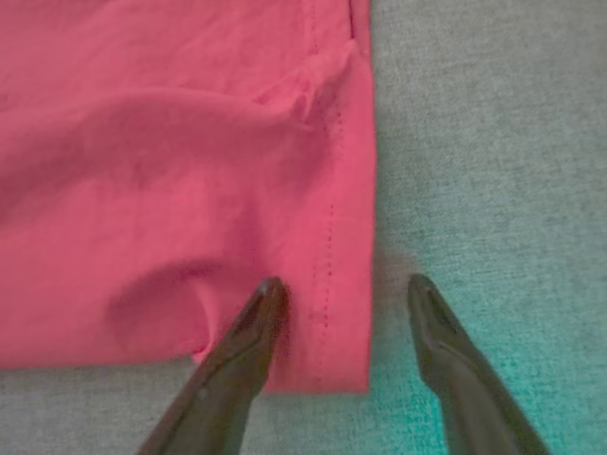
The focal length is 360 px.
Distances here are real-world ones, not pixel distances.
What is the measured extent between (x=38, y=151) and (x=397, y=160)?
10.9 centimetres

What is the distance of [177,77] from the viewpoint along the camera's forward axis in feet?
0.42

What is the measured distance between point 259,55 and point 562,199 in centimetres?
10.5

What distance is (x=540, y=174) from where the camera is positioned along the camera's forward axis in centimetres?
9.8

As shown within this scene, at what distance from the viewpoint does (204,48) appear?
5.12 inches

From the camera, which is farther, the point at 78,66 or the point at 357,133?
the point at 78,66

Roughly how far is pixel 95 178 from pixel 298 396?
91 millimetres

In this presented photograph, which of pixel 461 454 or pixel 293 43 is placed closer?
pixel 461 454

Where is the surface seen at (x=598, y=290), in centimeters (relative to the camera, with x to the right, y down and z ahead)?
(8.1, 1.7, 8.8)

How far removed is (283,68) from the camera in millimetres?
122

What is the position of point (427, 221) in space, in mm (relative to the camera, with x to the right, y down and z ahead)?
(36, -2, 102)

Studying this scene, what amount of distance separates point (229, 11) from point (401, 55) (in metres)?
0.06

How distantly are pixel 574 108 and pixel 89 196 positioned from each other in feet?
0.49

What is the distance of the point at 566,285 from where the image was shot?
9.0 cm

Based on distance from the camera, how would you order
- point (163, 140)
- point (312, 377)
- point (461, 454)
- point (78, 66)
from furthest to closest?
point (78, 66), point (163, 140), point (312, 377), point (461, 454)

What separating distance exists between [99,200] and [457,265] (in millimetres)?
110

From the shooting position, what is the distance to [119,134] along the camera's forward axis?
0.11 m

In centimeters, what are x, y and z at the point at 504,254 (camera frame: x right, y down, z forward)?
(5.7, 0.8, 9.5)

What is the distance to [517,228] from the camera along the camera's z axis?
9.6cm

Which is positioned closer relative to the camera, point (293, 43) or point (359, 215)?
point (359, 215)

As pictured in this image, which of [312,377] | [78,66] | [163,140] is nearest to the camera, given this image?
[312,377]

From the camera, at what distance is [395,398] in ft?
0.30

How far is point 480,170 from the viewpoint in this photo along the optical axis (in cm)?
10.2
